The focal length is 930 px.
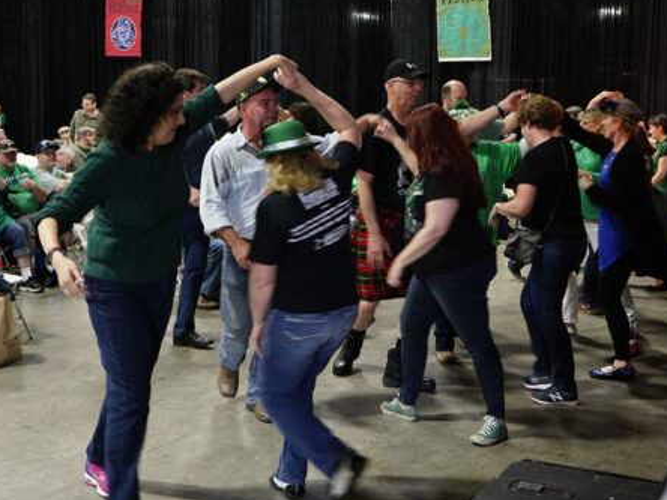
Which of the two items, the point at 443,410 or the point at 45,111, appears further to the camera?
the point at 45,111

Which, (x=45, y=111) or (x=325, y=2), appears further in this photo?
(x=45, y=111)

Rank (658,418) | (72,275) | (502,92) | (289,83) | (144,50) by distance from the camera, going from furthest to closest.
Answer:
(144,50)
(502,92)
(658,418)
(289,83)
(72,275)

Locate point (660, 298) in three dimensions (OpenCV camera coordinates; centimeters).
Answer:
(255, 37, 714)

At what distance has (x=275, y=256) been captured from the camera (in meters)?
2.92

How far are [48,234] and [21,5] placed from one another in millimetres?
15093

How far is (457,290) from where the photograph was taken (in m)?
3.70

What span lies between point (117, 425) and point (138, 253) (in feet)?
1.82

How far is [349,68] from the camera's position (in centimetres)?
1388

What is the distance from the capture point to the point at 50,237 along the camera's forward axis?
111 inches

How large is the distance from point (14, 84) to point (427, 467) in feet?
49.3

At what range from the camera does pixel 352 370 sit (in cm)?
510

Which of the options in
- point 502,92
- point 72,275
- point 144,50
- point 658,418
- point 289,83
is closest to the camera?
point 72,275

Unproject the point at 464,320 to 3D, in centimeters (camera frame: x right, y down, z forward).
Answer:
(53, 29, 374)

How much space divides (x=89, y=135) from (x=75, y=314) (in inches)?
129

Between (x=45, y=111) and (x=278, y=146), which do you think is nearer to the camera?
(x=278, y=146)

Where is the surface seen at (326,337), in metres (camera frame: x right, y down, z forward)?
(-0.02, 0.28, 3.03)

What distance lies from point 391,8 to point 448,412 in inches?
393

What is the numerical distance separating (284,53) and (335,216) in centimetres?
1177

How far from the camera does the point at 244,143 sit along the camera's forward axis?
13.3 ft

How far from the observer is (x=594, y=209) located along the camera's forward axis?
5358mm

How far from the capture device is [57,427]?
14.0ft

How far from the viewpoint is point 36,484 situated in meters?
3.62
